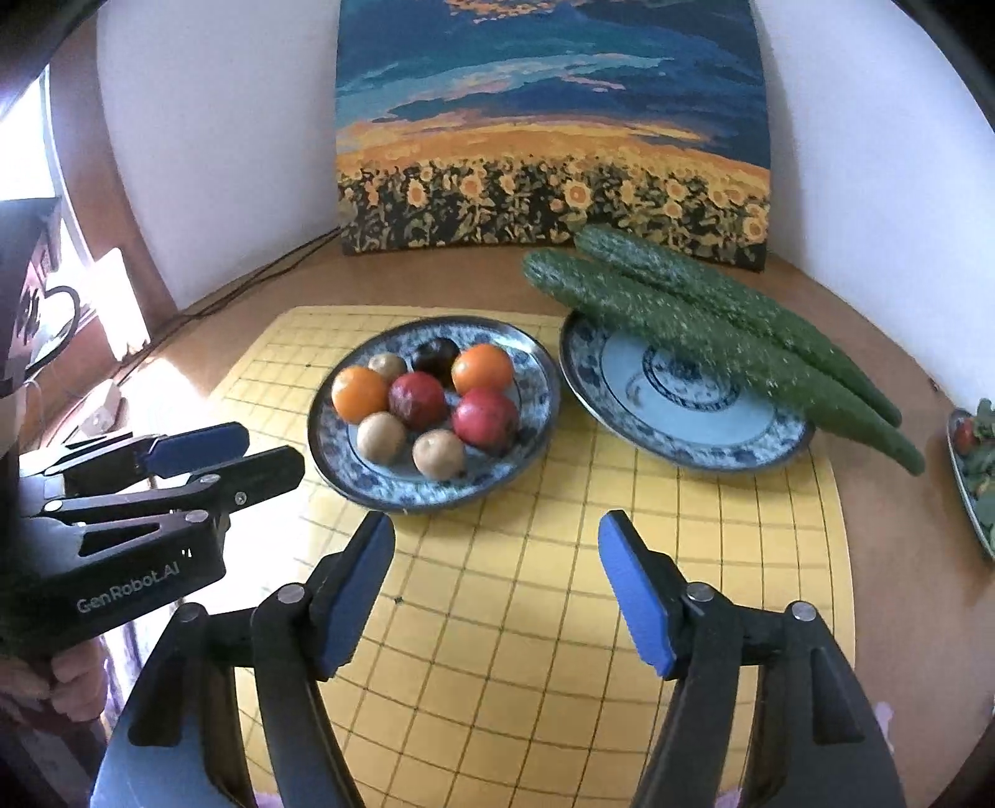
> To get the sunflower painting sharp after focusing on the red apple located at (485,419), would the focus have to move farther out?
Yes
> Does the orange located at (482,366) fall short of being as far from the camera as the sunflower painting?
Yes
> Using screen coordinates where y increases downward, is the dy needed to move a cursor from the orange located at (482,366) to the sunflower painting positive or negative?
Negative
